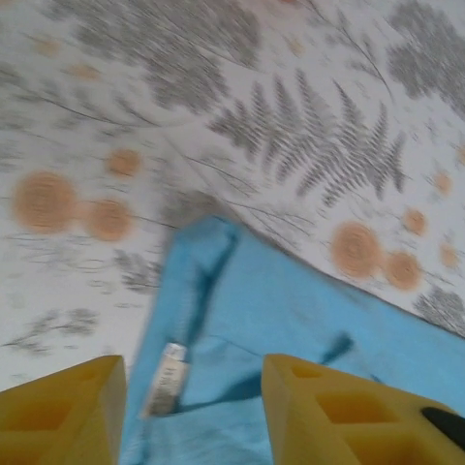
Q1. Determine whether the white label near (170, 377) lies to the right or left of the gripper in image coordinates.
1) left 2) right
A1. 1

Q2. Would the gripper fingertips be able to reach the blue cloth near (236, 300) by moving at most 350 mm in a straight line?
1) No 2) Yes
A2. 2

Q3. What vertical direction in the picture is the white label near (170, 377) from the blue cloth near (236, 300), up or down?
1) down 2) up
A3. 1

